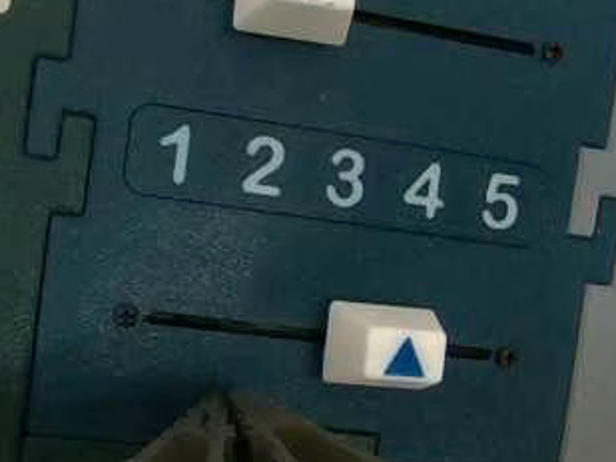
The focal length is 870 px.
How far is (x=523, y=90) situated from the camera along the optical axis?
0.21 metres

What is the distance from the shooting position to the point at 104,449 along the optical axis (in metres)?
0.17

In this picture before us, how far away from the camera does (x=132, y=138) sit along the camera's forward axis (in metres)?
0.18

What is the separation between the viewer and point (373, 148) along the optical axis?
196mm

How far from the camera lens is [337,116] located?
0.19 metres

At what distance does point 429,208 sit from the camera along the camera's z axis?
200mm

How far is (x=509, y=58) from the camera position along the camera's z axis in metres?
0.21

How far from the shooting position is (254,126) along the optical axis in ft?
0.62
